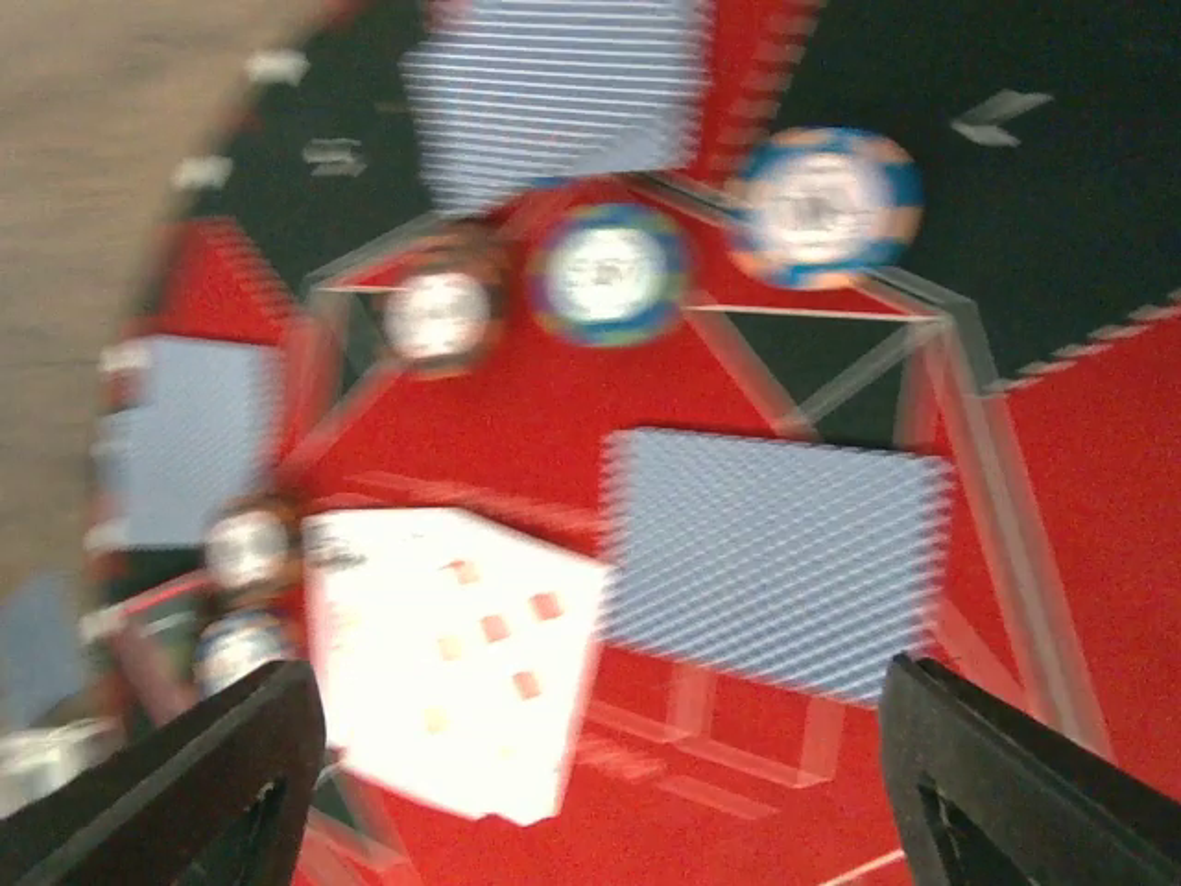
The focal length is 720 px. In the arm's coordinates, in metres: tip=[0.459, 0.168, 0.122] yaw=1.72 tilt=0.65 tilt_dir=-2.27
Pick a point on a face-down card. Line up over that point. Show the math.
Face-down card: pixel (775, 554)
Going straight down, the gripper lands at: (779, 587)
Offset right in the image ≈ -0.001 m
Offset up in the image ≈ 0.008 m
Image right, in the arm's axes = (cos(yaw), sin(yaw)) = (cos(1.72), sin(1.72)) = (-0.149, 0.989)
Image up, in the arm's axes = (-sin(yaw), cos(yaw)) = (-0.989, -0.149)
Move = offset right × image right + offset up × image up = -0.001 × (-0.149, 0.989) + 0.008 × (-0.989, -0.149) = (-0.008, -0.002) m
Goal = tip + move = (0.459, 0.168) + (-0.008, -0.002) = (0.451, 0.166) m
Distance to move = √((-0.008)² + (-0.002)²) = 0.008 m
Lined up already (within 0.02 m)? 0.008 < 0.02, so yes
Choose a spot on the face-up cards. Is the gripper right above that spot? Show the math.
Face-up cards: pixel (453, 674)
Going straight down, the gripper lands at: (779, 587)
Offset right in the image ≈ -0.108 m
Offset up in the image ≈ -0.037 m
Image right, in the arm's axes = (cos(yaw), sin(yaw)) = (cos(1.72), sin(1.72)) = (-0.149, 0.989)
Image up, in the arm's axes = (-sin(yaw), cos(yaw)) = (-0.989, -0.149)
Move = offset right × image right + offset up × image up = -0.108 × (-0.149, 0.989) + (-0.037) × (-0.989, -0.149) = (0.053, -0.101) m
Goal = tip + move = (0.459, 0.168) + (0.053, -0.101) = (0.512, 0.067) m
Distance to move = √(0.053² + (-0.101)²) = 0.114 m
Lined up (within 0.02 m)? 0.114 ≥ 0.02, so no
